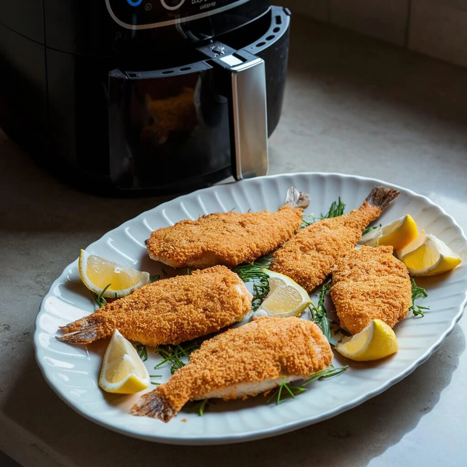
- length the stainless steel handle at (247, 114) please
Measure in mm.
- 124 mm
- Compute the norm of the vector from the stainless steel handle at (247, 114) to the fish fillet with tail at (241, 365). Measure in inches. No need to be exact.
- 11 in
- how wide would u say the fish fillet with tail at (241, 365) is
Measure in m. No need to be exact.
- 0.06 m
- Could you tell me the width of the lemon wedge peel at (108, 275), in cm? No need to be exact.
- 3 cm
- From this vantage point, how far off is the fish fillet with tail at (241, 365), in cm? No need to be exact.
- 83 cm
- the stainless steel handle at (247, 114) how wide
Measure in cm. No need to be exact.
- 4 cm
